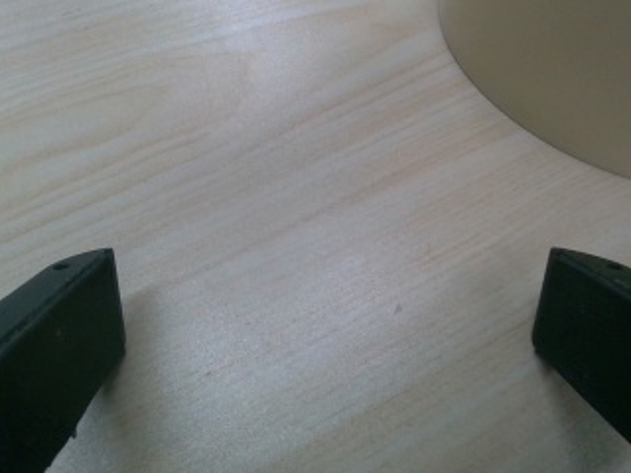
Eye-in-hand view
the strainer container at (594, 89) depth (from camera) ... 13.1 cm
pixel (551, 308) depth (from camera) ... 9.3 cm
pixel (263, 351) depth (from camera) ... 10.9 cm
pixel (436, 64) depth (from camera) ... 16.0 cm
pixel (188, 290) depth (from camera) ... 11.4 cm
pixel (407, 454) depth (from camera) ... 10.3 cm
